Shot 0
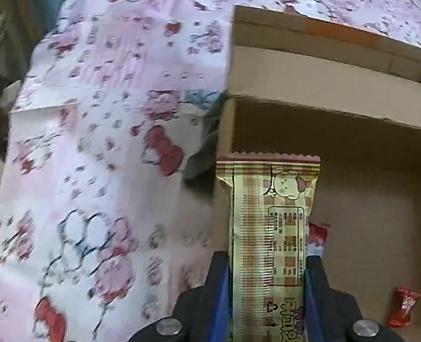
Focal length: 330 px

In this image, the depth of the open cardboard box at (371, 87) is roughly 29.4 cm.
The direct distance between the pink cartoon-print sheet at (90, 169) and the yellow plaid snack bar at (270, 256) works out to 28.1 cm.
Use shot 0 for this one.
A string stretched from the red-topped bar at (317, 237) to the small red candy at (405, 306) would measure 12.2 cm.
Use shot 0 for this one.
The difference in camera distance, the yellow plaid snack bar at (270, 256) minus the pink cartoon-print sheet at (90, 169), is -23.5 cm.
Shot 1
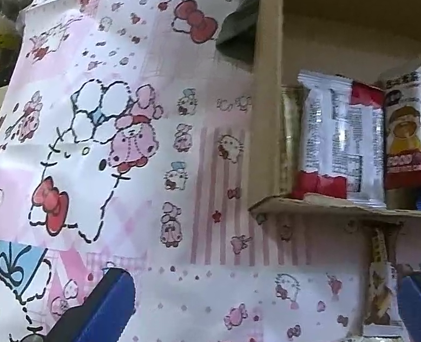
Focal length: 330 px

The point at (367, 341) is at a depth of 17.9 cm.
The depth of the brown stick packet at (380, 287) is 19.2 cm.
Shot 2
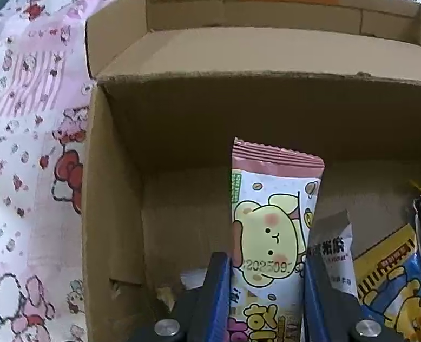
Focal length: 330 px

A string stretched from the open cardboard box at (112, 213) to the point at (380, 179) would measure 19.2 cm.
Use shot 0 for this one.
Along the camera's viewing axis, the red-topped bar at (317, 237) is 29.3 cm out.
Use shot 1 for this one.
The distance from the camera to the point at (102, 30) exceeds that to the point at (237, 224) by 7.7 cm.
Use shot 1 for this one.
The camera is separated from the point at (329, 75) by 23.0 cm.
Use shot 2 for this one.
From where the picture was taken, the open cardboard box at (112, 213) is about 14.9 cm away.
